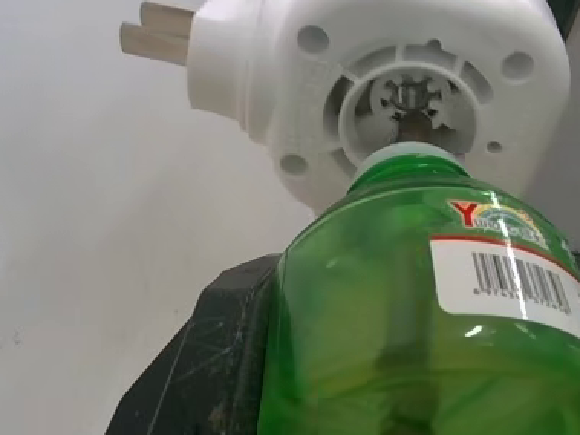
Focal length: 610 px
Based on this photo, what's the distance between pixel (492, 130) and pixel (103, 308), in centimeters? It's about 25.4 centimeters.
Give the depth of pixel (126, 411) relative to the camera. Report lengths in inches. I'd say 2.6 inches.
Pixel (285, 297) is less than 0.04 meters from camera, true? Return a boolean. false
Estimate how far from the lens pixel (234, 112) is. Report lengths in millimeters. Somewhere near 123 millimeters.
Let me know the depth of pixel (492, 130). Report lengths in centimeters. Looks like 11.3 centimeters.
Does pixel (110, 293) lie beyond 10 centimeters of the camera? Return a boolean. true
